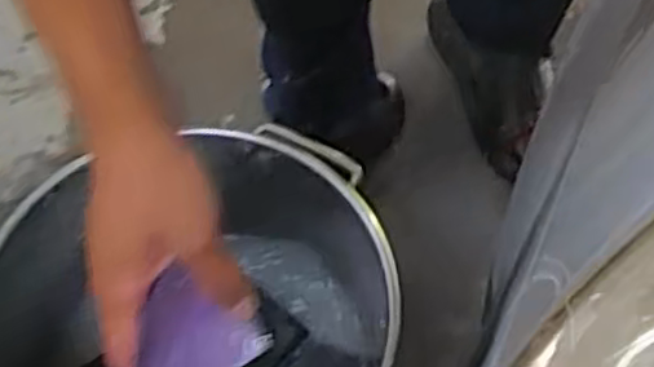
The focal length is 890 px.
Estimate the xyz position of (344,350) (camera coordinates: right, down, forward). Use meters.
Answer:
(0.016, 0.149, 0.793)

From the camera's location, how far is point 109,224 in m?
0.42

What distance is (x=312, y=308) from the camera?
79.9 centimetres

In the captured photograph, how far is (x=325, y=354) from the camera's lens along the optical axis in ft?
2.59

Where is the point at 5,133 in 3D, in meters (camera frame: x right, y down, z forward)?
(-0.385, -0.060, 1.070)

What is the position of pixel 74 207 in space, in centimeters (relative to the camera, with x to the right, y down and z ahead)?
(-20.6, 1.9, 72.6)

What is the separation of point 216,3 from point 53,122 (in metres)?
0.29

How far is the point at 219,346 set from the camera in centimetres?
45.9

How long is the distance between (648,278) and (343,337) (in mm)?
580

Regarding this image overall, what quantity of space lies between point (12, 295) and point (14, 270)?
1.8 cm

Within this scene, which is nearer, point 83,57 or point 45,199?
point 83,57

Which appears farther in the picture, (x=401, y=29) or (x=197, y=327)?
(x=401, y=29)

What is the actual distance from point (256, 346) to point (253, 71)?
2.741ft

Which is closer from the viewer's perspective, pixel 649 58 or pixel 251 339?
pixel 649 58

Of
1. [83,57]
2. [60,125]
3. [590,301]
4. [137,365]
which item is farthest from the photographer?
[60,125]

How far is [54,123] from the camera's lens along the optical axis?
1.07 m

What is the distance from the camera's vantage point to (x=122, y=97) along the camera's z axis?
409 millimetres

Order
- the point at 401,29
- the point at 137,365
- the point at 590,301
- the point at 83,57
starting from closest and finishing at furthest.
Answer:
1. the point at 590,301
2. the point at 83,57
3. the point at 137,365
4. the point at 401,29

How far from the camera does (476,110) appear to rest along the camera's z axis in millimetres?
1060

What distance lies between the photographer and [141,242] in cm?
42.4

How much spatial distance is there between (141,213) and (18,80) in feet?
2.54

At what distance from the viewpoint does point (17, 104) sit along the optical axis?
109.3 centimetres

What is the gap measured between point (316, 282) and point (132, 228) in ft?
1.31
